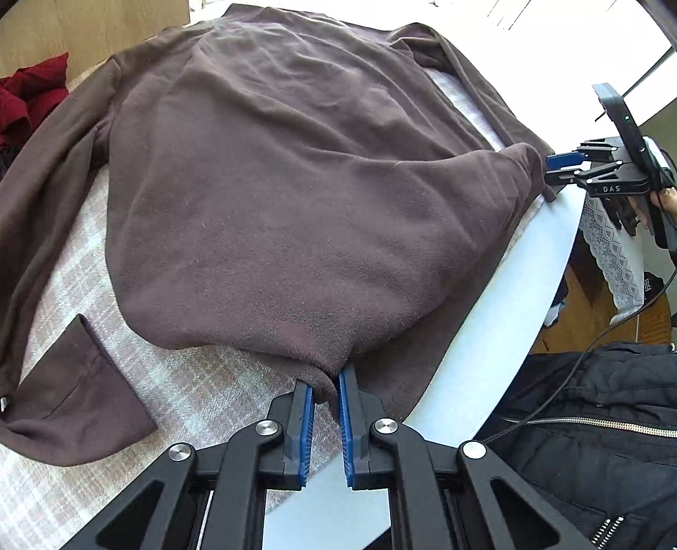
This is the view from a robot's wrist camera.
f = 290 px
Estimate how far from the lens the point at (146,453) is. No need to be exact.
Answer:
Roughly 13 cm
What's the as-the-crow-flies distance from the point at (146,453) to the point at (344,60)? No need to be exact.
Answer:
Roughly 43 cm
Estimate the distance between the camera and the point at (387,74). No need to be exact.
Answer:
Roughly 30 cm
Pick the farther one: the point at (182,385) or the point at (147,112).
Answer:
The point at (147,112)
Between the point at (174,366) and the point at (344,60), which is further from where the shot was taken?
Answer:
The point at (344,60)
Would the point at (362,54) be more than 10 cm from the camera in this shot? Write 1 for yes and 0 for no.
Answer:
1
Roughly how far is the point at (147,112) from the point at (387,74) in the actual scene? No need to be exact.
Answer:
Roughly 28 cm
